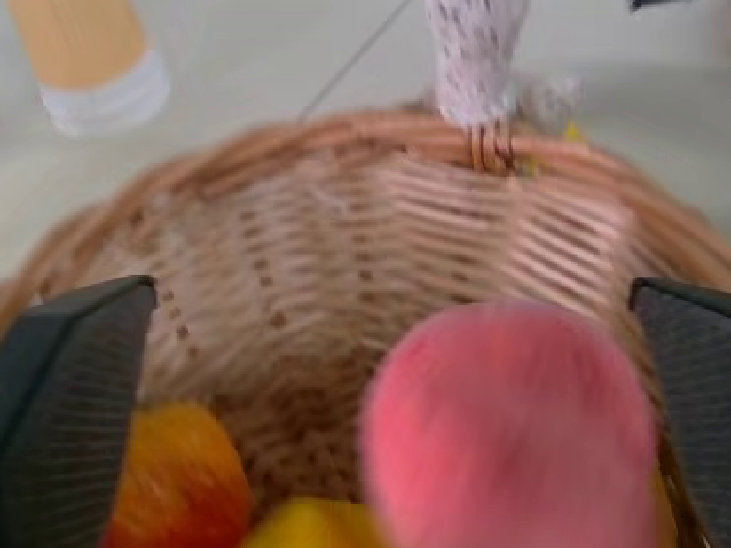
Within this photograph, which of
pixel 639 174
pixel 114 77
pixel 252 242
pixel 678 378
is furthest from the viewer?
pixel 114 77

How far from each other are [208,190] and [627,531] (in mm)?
140

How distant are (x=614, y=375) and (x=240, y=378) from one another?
0.142m

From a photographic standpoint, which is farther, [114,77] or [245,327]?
[114,77]

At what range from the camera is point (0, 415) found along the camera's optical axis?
0.063 metres

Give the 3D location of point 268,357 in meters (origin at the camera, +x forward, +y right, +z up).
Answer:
(0.255, -0.035, -0.030)

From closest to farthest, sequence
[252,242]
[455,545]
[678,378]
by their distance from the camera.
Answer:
[678,378]
[455,545]
[252,242]

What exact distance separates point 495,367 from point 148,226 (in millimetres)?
112

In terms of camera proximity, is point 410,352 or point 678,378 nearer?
point 678,378

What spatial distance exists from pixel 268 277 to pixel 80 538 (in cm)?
16.5

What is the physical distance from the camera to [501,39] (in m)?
0.169

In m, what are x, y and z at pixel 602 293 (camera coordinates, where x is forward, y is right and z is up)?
(0.189, 0.063, -0.005)

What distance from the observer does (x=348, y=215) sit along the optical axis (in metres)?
0.223

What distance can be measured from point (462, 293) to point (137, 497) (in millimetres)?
113

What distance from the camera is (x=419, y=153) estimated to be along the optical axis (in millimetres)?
198

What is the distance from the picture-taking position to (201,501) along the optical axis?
19.0 cm

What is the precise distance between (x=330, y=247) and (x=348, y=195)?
22 millimetres

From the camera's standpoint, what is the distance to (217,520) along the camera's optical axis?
19.0cm

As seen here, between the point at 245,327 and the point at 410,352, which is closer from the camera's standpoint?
the point at 410,352

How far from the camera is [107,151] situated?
0.375 metres

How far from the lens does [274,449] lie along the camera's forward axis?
0.239 meters

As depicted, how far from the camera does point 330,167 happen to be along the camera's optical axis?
21.0cm

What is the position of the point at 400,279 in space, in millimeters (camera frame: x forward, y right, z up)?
(235, 11, -2)
